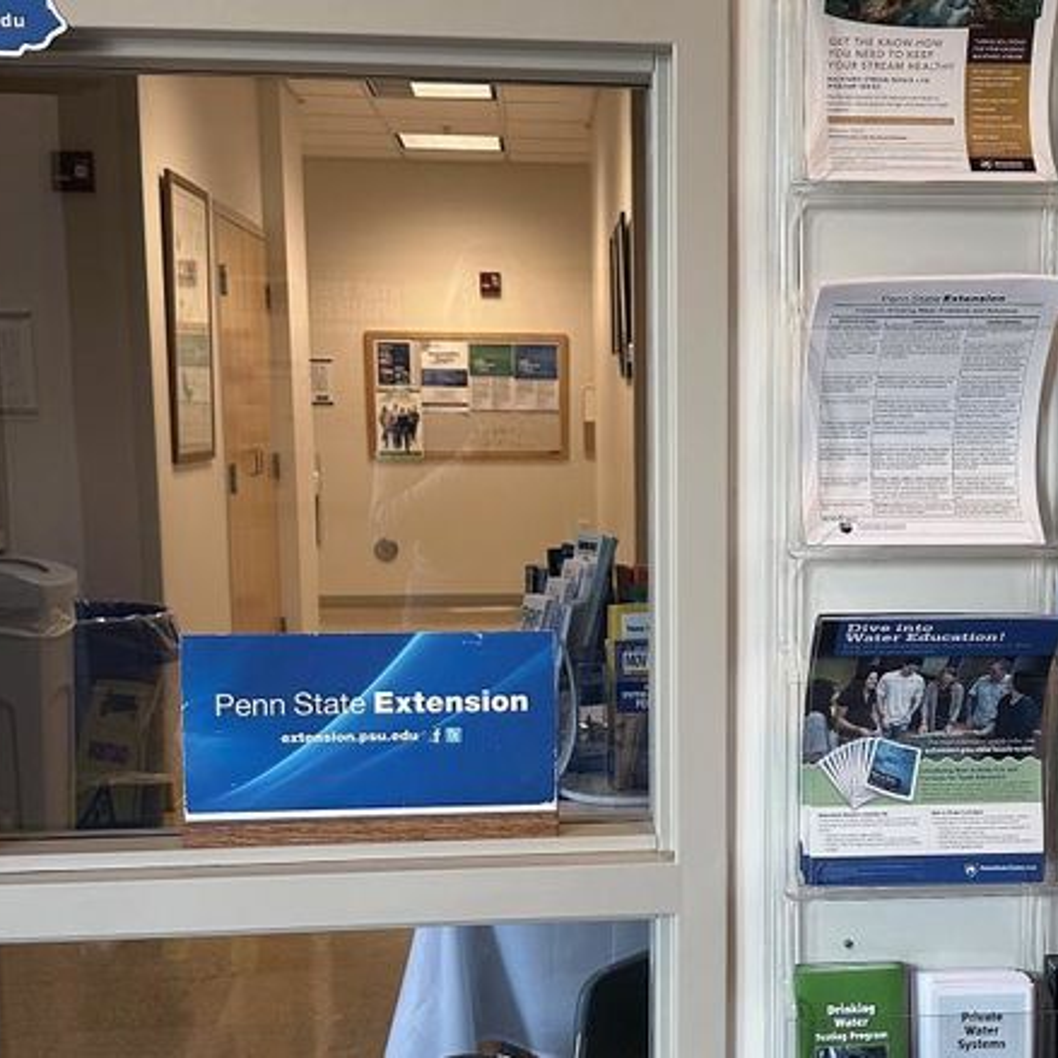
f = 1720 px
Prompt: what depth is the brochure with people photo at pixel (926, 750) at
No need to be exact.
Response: Approximately 1.62 m.

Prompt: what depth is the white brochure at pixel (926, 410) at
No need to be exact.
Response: Approximately 1.58 m.

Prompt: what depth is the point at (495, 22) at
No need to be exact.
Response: Approximately 1.58 m.

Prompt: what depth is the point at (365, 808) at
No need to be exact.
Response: Approximately 1.68 m.

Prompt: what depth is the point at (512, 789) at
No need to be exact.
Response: Approximately 1.70 m.

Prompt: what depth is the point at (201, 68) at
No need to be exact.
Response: Approximately 1.64 m.

